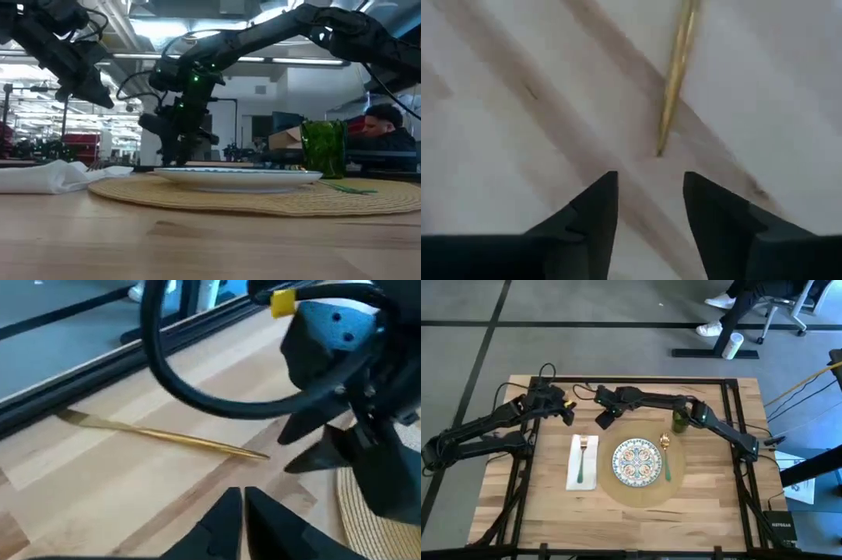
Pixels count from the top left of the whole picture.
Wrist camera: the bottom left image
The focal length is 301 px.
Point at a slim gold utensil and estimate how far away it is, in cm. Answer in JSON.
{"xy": [162, 435], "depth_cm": 28.7}
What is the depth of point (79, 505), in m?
0.238
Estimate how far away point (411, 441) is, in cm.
33.6
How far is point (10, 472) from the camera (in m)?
0.243
